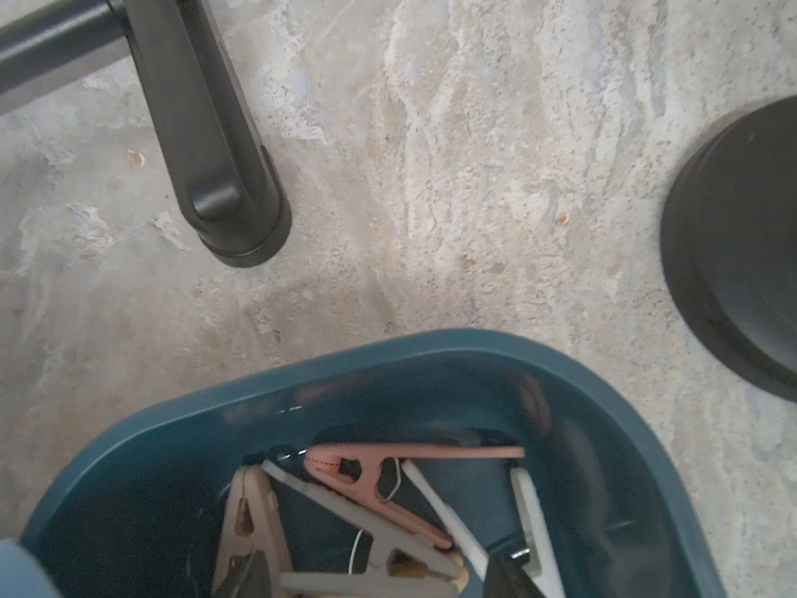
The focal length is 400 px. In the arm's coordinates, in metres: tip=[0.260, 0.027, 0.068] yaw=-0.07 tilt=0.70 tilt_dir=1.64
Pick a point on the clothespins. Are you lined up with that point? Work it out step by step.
Clothespins: pixel (378, 523)
Where the gripper would land if it went straight down: (390, 537)
Gap right in the image ≈ -0.004 m
Gap up in the image ≈ 0.004 m
Image right, in the arm's axes = (cos(yaw), sin(yaw)) = (cos(-0.07), sin(-0.07)) = (0.998, -0.070)
Image up, in the arm's axes = (-sin(yaw), cos(yaw)) = (0.070, 0.998)
Move = gap right × image right + gap up × image up = -0.004 × (0.998, -0.070) + 0.004 × (0.070, 0.998) = (-0.004, 0.004) m
New position = tip + move = (0.260, 0.027) + (-0.004, 0.004) = (0.256, 0.031) m
Length of the move = √((-0.004)² + 0.004²) = 0.006 m
Lined up (within 0.02 m)? 0.006 < 0.02, so yes
